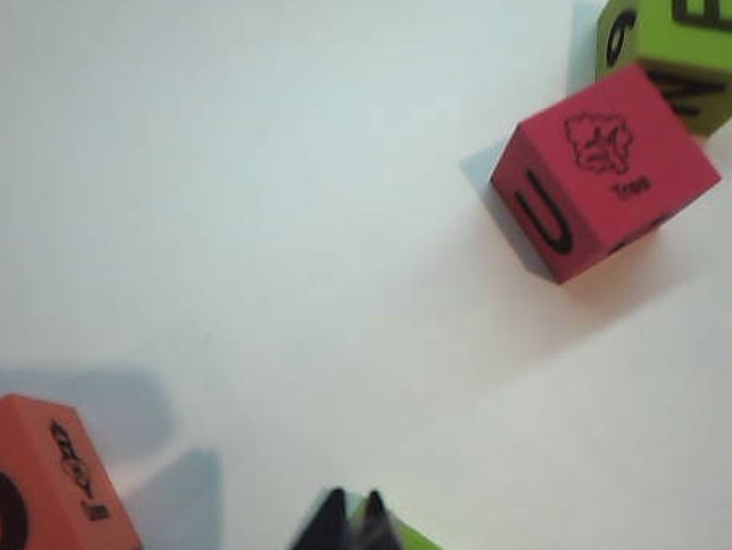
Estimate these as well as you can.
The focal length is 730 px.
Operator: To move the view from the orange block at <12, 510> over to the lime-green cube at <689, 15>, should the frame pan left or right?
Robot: right
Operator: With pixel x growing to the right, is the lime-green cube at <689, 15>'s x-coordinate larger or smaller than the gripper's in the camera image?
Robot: larger
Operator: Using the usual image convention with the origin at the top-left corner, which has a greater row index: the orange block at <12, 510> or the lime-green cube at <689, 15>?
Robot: the orange block
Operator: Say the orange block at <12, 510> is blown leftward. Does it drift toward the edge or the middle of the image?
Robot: the edge
